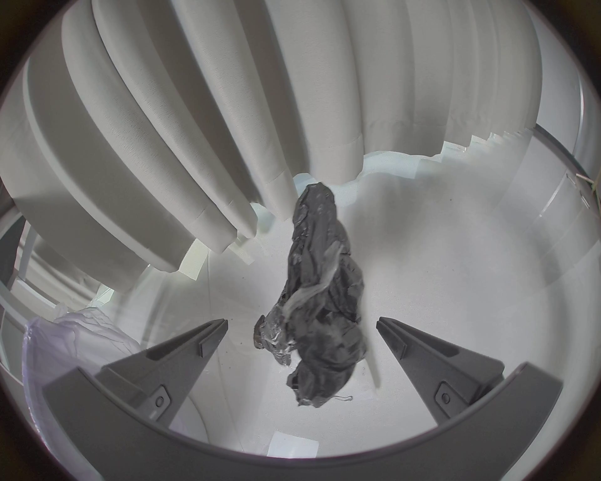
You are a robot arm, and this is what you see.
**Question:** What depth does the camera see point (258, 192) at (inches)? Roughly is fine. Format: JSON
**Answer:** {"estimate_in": 10}

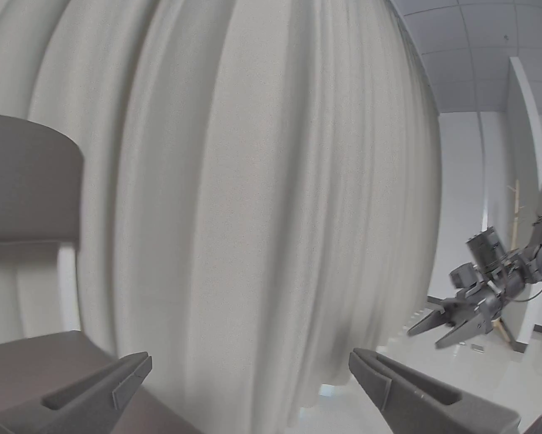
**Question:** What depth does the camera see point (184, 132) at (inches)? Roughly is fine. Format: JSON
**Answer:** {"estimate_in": 13}

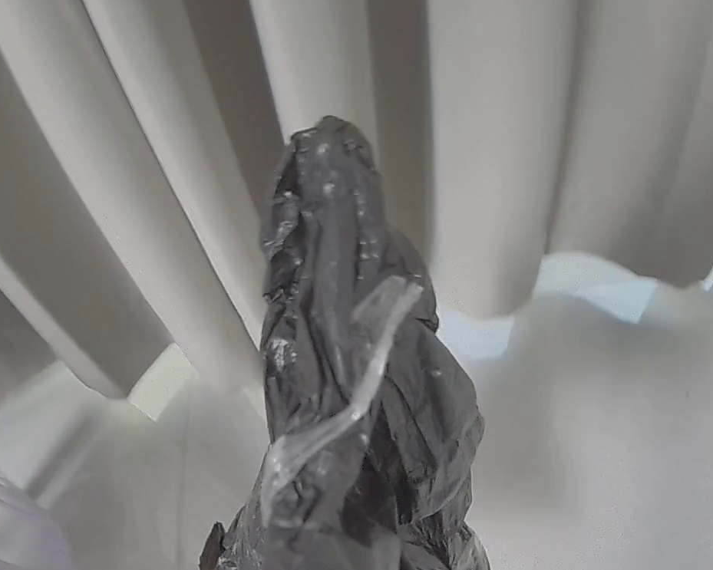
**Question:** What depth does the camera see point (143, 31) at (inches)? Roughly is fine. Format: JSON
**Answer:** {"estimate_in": 7}

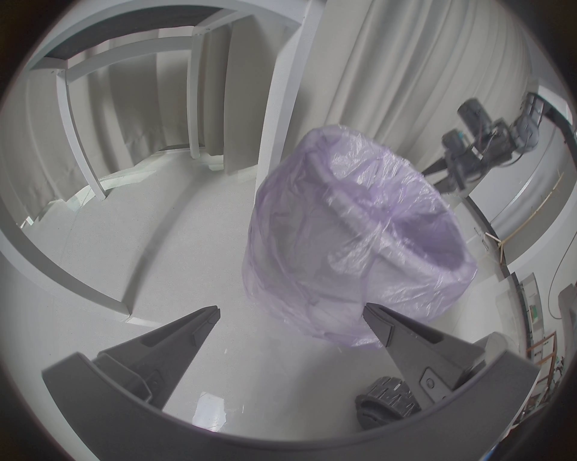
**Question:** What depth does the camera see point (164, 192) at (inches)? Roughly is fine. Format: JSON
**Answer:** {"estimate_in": 14}

